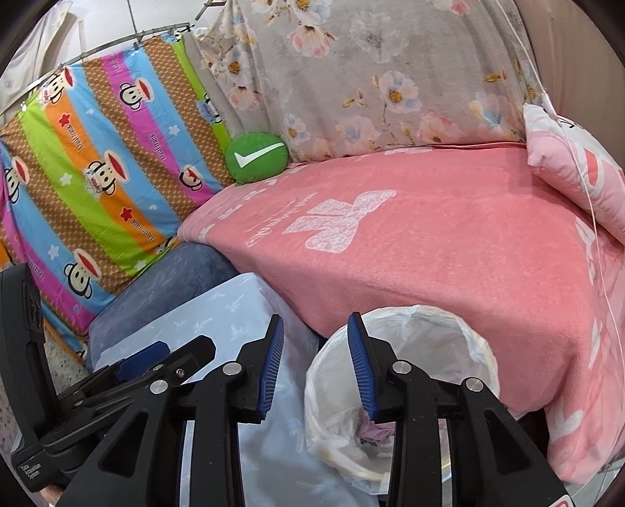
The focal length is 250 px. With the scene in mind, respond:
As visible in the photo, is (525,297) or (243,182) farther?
(243,182)

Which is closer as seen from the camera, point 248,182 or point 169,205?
point 169,205

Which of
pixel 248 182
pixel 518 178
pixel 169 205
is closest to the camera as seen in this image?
pixel 518 178

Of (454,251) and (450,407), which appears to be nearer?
(450,407)

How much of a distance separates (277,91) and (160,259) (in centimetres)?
100.5

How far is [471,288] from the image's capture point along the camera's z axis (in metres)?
0.290

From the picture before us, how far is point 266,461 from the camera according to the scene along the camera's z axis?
22.1 centimetres

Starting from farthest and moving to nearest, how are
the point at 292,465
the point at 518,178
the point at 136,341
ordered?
the point at 136,341, the point at 518,178, the point at 292,465

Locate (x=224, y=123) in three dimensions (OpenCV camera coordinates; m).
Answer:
(-0.506, -0.759, 1.221)

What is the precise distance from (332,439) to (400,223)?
0.408 meters

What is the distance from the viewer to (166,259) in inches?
40.71

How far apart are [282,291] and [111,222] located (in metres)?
0.886

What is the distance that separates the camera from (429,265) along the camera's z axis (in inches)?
14.08

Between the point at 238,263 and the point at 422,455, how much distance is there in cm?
79.1

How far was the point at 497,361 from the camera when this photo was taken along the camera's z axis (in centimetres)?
26.1

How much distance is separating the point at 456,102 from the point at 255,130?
42.21 inches

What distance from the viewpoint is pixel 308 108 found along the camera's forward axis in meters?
0.985

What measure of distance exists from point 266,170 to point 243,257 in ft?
2.382

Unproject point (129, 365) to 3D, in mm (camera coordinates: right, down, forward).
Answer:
(-149, 88, 142)

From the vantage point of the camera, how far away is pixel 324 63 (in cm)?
76.8

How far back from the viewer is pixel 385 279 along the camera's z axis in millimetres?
380

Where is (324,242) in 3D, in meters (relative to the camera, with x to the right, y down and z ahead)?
(0.025, -0.023, 0.518)

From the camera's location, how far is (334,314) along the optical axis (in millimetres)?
509
